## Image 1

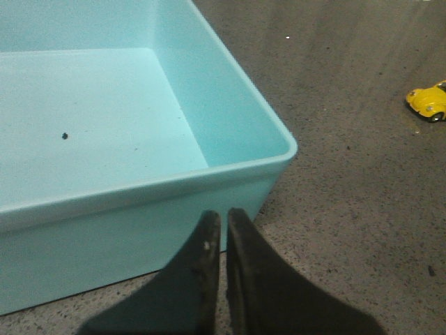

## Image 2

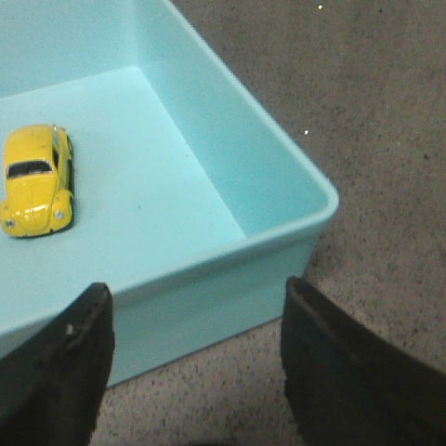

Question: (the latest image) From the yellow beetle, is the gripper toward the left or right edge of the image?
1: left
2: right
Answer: 2

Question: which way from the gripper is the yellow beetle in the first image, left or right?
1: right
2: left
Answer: 1

